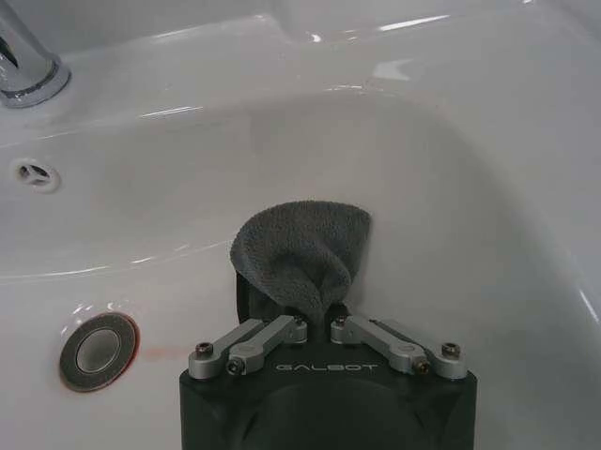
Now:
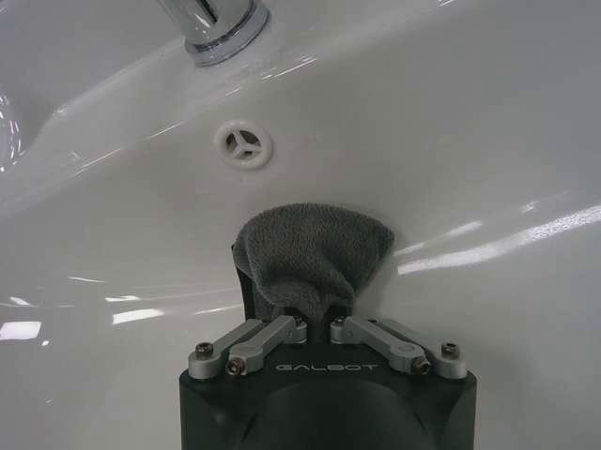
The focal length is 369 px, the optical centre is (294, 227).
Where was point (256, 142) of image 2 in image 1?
[46, 175]
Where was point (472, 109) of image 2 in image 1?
[197, 176]
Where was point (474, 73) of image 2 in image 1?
[193, 156]
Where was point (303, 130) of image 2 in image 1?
[81, 172]
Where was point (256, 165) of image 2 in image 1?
[47, 190]
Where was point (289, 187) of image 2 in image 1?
[74, 209]
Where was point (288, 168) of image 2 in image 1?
[72, 195]
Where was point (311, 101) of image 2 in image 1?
[85, 155]
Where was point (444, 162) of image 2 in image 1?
[183, 206]
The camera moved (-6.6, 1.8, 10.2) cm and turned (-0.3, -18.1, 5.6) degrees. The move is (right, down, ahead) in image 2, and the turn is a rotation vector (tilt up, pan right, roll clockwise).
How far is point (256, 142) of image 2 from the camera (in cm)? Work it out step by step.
Match in image 1: (46, 175)
Lens distortion: small
With the camera's turn undone = (46, 175) rotated by (0.3, 18.1, -5.6) degrees = (186, 196)
Parallax in x = 186 - 256 = -70 px
Pixels from centre = 186 - 294 = -108 px
Depth = (focal length · move right - pixels from centre · move ahead) / parallax = (369 · (-6.6) - (-108) · 10.2) / (-70) = (-2435.4 - (-1101.6)) / (-70) = -1333.8 / (-70) = 19.1 cm
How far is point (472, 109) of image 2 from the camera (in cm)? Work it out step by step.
Match in image 1: (197, 176)
Lens distortion: small
With the camera's turn undone = (197, 176) rotated by (0.3, 18.1, -5.6) degrees = (311, 180)
Parallax in x = 311 - 472 = -161 px
Pixels from centre = 311 - 294 = 17 px
Depth = (focal length · move right - pixels from centre · move ahead) / parallax = (369 · (-6.6) - 17 · 10.2) / (-161) = (-2435.4 - 173.4) / (-161) = -2608.8 / (-161) = 16.2 cm
